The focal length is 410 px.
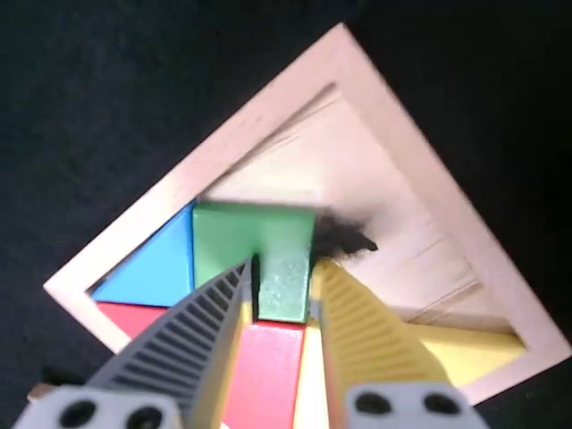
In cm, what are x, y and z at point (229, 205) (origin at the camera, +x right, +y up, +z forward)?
(-1.4, 0.1, 11.7)

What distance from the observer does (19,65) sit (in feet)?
0.351

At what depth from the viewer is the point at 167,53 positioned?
104 mm

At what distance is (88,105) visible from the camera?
0.110 metres

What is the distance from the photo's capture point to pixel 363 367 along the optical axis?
8.6 centimetres

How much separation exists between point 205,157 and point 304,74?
0.109 feet

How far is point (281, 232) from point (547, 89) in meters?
0.077

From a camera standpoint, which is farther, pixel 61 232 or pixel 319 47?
pixel 61 232

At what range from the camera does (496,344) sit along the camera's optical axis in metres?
0.123

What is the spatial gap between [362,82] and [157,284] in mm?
82

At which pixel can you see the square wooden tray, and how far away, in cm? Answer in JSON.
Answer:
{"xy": [407, 147], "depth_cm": 10.2}

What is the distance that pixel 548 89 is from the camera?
0.102m

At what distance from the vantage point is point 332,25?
99 millimetres

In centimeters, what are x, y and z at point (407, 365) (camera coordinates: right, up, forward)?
(2.7, -3.2, 8.4)

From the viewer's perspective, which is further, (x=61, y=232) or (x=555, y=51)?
(x=61, y=232)

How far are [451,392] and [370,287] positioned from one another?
0.052 metres

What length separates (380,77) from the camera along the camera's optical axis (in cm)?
9.7
